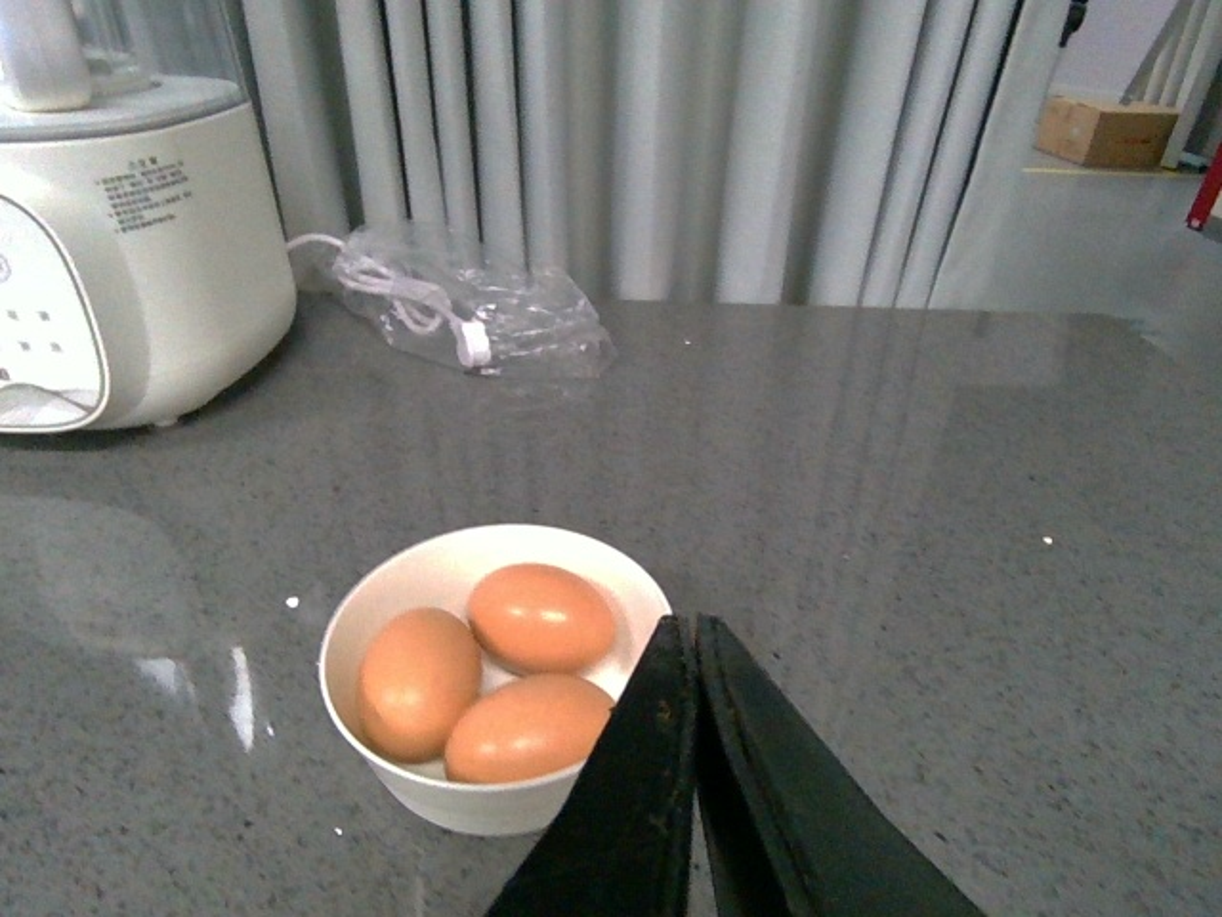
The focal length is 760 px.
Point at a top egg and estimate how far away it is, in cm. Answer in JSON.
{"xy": [541, 619], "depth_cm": 27.4}
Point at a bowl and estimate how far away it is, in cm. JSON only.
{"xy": [440, 572], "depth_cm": 29.4}
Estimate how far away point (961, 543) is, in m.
0.380
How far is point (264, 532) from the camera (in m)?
0.372
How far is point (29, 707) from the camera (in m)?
0.281
